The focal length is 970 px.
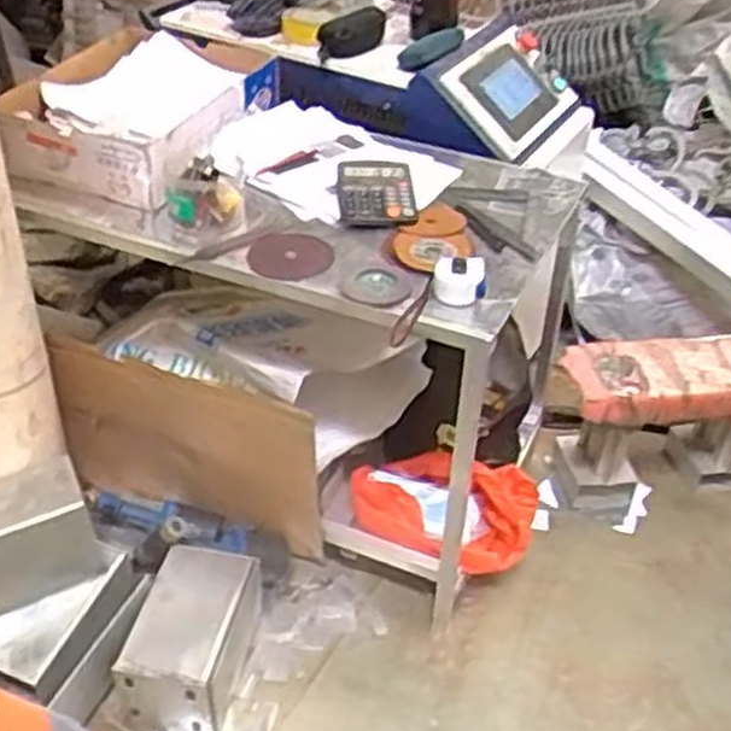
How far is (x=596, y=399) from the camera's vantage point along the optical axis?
5.203ft

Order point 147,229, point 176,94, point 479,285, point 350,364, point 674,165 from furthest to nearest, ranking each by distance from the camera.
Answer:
1. point 674,165
2. point 176,94
3. point 350,364
4. point 147,229
5. point 479,285

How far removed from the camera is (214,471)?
1.574 metres

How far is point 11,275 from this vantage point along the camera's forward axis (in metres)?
1.282

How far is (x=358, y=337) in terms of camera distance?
4.953 ft

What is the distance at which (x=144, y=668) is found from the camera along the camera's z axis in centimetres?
133.3

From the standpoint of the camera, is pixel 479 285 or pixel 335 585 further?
pixel 335 585

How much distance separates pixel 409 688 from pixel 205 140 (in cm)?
90.1

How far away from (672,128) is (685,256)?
30.9 cm

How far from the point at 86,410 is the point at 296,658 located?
0.520 metres

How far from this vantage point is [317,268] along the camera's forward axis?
4.237ft

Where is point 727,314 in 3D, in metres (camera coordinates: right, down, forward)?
(0.721, -0.102, 1.918)

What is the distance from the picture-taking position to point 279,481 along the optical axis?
1516 mm

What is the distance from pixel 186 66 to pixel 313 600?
0.935 metres

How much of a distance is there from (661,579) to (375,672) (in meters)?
0.519

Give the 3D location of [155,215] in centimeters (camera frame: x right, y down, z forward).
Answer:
(-29.9, -21.4, 137.0)

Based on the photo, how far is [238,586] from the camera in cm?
144.0

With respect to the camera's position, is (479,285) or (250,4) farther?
(250,4)

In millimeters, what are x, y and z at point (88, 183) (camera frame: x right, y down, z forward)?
(-404, -265, 1406)

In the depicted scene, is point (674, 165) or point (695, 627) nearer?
point (695, 627)

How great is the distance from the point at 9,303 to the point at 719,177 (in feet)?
4.552

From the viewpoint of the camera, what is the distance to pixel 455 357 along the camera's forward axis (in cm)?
159.5

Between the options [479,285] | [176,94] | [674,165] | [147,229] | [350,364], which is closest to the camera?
[479,285]
